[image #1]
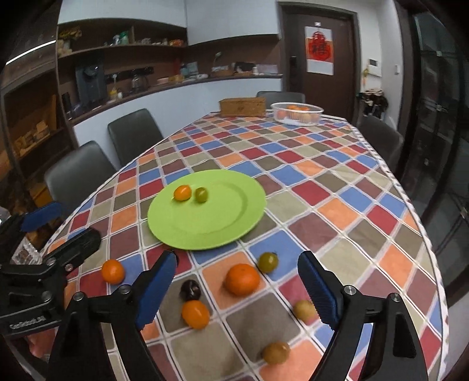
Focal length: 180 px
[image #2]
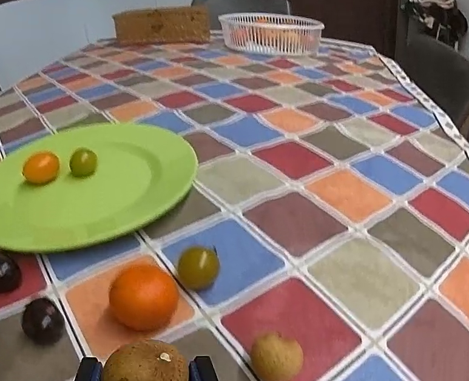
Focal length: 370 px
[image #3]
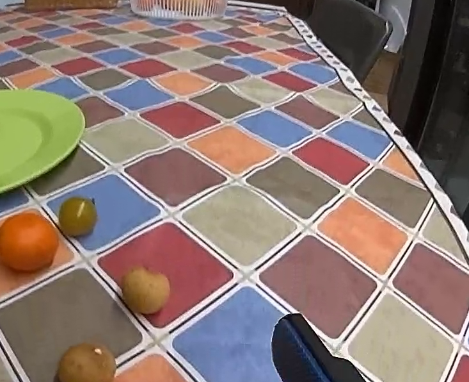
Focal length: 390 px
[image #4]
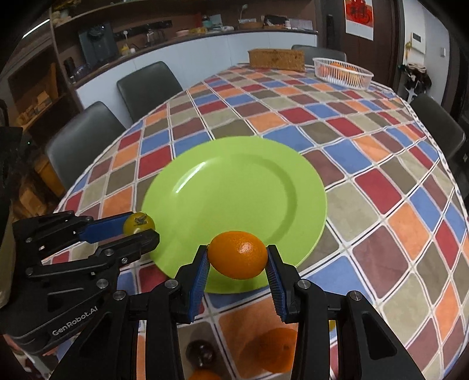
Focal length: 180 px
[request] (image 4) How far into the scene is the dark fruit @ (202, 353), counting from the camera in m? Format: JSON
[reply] {"estimate_m": 0.106}
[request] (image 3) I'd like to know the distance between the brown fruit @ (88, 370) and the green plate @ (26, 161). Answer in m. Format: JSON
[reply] {"estimate_m": 0.216}
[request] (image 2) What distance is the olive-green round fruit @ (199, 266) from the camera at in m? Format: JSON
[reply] {"estimate_m": 0.226}
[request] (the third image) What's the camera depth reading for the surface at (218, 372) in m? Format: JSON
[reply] {"estimate_m": 0.197}
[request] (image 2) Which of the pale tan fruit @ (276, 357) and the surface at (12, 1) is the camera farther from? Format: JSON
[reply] {"estimate": "surface at (12, 1)"}
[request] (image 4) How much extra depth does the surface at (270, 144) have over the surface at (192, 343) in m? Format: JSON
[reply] {"estimate_m": 0.136}
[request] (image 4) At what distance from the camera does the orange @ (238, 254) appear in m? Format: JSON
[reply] {"estimate_m": 0.105}
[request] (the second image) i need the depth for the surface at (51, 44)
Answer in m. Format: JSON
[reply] {"estimate_m": 1.589}
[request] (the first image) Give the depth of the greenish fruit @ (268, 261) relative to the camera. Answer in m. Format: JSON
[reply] {"estimate_m": 0.218}
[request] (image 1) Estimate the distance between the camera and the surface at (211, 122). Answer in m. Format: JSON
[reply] {"estimate_m": 0.872}
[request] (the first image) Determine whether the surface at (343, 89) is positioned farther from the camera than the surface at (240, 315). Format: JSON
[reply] {"estimate": true}
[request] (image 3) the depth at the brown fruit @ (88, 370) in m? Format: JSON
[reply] {"estimate_m": 0.161}
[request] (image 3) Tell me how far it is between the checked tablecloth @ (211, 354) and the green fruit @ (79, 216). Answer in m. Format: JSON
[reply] {"estimate_m": 0.127}
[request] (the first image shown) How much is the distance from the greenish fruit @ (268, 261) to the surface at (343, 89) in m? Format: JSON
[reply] {"estimate_m": 2.474}
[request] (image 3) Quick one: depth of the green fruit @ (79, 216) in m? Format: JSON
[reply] {"estimate_m": 0.249}
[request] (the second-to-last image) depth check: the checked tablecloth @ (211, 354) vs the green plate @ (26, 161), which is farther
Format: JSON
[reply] {"estimate": "green plate"}
